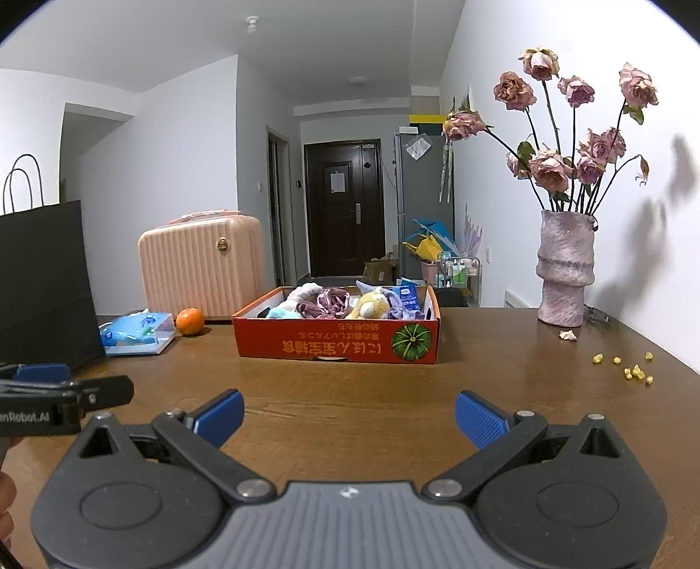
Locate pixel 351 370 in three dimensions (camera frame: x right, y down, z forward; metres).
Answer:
(0.000, 0.078, 0.468)

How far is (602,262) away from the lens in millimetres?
668

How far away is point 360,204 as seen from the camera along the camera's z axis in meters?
4.713

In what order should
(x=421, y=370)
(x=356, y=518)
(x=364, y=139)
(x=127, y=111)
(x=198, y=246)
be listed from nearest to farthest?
(x=356, y=518) < (x=421, y=370) < (x=198, y=246) < (x=127, y=111) < (x=364, y=139)

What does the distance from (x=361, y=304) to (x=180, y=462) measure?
431mm

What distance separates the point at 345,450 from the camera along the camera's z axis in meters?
0.303

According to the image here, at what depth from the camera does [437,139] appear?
2725 millimetres

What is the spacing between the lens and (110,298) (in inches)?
124.44

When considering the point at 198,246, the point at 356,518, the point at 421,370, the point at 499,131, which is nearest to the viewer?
the point at 356,518

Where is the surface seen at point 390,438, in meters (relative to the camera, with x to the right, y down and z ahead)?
(0.040, 0.125, 0.318)

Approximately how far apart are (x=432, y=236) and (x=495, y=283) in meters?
1.095

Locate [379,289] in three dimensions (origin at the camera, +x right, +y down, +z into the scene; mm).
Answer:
(46, -42, 514)

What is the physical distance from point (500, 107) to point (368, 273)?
324.3 centimetres

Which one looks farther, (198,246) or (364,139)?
(364,139)

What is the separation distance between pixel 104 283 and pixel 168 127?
198.7cm

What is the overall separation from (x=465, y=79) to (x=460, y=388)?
2.433 metres

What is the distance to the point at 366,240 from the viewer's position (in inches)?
191.33

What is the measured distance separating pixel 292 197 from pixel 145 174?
197.1 centimetres

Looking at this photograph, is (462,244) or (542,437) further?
(462,244)

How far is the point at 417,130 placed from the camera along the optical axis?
9.088ft

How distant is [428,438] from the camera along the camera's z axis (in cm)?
31.2

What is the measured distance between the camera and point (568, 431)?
76 mm
